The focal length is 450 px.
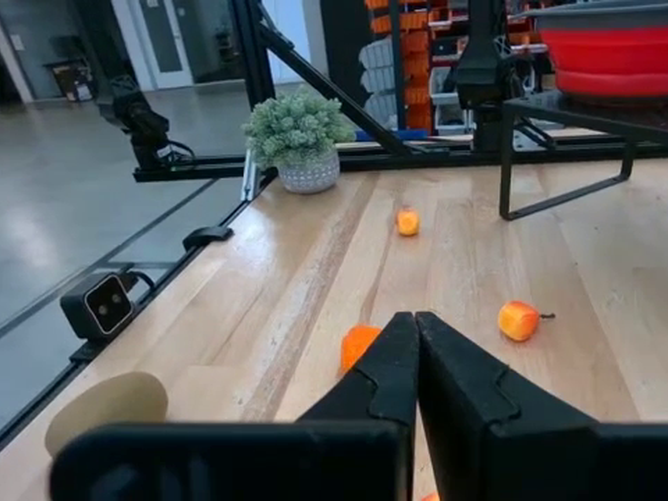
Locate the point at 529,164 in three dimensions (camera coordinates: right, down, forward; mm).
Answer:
(300, -131, 669)

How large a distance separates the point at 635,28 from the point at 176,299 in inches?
18.67

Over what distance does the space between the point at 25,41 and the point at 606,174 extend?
6415 mm

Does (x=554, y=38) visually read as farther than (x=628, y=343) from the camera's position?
Yes

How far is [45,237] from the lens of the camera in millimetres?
2964

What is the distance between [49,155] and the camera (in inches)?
190.85

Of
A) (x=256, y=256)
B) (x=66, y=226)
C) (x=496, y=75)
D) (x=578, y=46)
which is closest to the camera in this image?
(x=578, y=46)

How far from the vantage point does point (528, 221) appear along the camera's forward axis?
0.51 meters

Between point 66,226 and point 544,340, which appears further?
point 66,226

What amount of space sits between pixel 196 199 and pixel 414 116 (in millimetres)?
1603

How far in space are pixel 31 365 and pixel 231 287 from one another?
1.75 meters

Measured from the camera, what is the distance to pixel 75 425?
0.28 metres

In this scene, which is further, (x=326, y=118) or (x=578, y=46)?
(x=326, y=118)

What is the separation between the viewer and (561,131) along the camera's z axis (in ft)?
2.34

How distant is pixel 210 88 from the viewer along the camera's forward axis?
5.50 metres

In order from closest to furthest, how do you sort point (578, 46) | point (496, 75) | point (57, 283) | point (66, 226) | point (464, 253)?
point (578, 46) → point (464, 253) → point (496, 75) → point (57, 283) → point (66, 226)

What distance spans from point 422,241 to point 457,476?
0.44 metres

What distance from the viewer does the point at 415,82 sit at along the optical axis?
2708 millimetres

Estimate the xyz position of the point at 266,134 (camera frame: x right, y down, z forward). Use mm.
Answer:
(-92, -161, 632)

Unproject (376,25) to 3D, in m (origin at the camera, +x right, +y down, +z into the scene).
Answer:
(0.261, -1.366, 2.720)

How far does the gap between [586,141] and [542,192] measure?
7.02 inches

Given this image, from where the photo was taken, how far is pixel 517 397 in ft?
0.20

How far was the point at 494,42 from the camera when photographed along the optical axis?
24.24 inches
